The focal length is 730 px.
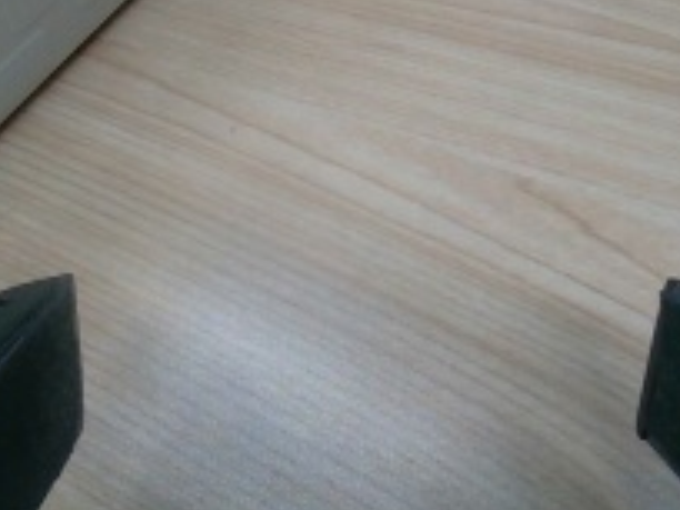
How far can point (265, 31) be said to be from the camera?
0.590ft

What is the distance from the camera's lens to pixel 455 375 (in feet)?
0.40

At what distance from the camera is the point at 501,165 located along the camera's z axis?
15.2cm

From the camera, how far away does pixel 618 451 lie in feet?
0.38

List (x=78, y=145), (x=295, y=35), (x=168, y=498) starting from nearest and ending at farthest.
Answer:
(x=168, y=498)
(x=78, y=145)
(x=295, y=35)

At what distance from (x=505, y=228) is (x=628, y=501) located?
0.05 meters

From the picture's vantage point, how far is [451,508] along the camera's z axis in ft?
0.36

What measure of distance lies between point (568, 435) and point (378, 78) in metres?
0.09

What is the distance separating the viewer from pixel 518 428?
11.7 centimetres

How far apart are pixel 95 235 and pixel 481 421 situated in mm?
81

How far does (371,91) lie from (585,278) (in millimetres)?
64

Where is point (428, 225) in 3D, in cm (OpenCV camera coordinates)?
(1.7, -0.6, 14.2)

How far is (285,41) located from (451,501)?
11.6 centimetres

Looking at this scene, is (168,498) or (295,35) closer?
(168,498)

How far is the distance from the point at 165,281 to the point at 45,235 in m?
0.03

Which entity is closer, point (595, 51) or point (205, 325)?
point (205, 325)

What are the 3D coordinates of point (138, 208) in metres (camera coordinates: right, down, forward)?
(-0.041, -0.009, 0.145)

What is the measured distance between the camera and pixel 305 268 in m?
0.14

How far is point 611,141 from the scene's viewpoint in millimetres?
156

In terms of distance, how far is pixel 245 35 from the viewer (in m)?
0.18

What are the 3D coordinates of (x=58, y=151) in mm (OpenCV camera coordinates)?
(-61, -22, 154)

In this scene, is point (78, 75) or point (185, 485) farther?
point (78, 75)

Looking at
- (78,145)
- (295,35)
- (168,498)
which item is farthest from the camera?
(295,35)
